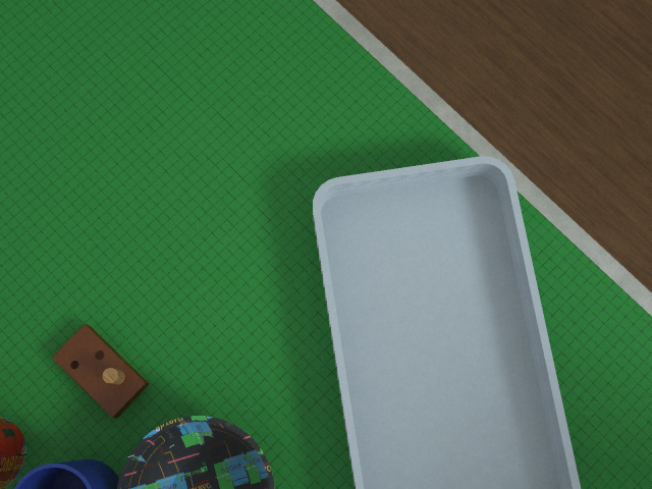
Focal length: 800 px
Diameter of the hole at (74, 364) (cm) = 0.7
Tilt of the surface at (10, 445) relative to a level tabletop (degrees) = 90
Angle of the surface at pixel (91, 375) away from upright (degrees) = 90
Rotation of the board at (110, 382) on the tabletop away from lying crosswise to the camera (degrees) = 42
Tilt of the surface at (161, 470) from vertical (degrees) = 45
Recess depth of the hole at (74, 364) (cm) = 0.8
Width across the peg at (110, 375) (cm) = 1.3
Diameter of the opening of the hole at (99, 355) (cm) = 0.8
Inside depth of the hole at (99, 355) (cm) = 0.5
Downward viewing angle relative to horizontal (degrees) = 77
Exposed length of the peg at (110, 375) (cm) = 2.4
